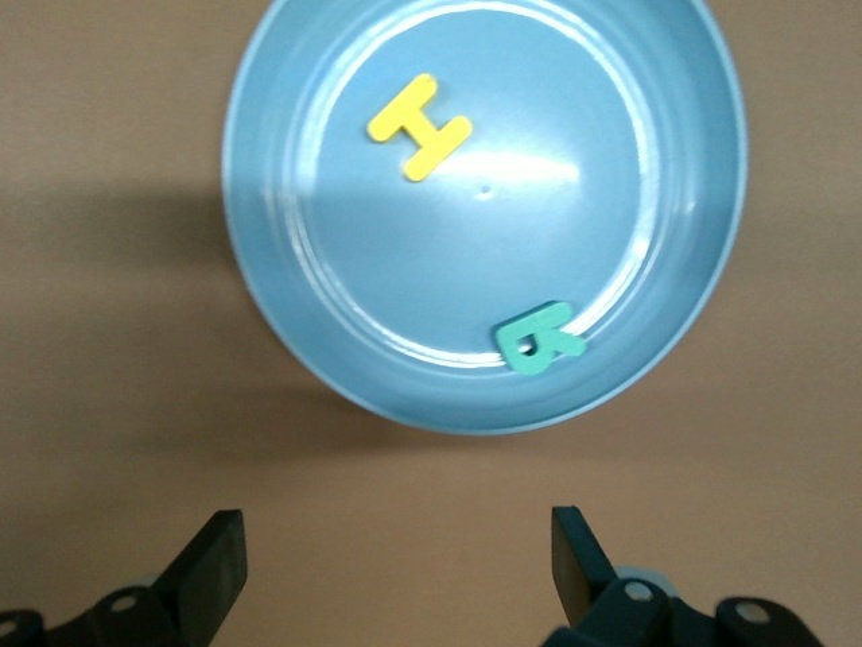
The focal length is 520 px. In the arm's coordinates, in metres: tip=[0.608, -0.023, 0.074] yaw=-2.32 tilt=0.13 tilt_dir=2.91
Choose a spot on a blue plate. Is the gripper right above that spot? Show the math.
Blue plate: pixel (482, 196)
Spot straight below the gripper: (397, 418)
Gap right in the image ≈ 0.037 m
Gap up in the image ≈ 0.098 m
Image right, in the arm's axes = (cos(yaw), sin(yaw)) = (cos(-2.32), sin(-2.32)) = (-0.681, -0.732)
Image up, in the arm's axes = (-sin(yaw), cos(yaw)) = (0.732, -0.681)
Move = gap right · image right + gap up · image up = 0.037 · (-0.681, -0.732) + 0.098 · (0.732, -0.681) = (0.047, -0.094) m
New position = tip + move = (0.608, -0.023) + (0.047, -0.094) = (0.655, -0.117) m
Distance to move = √(0.047² + (-0.094)²) = 0.105 m
Lined up (within 0.02 m)? 0.105 ≥ 0.02, so no
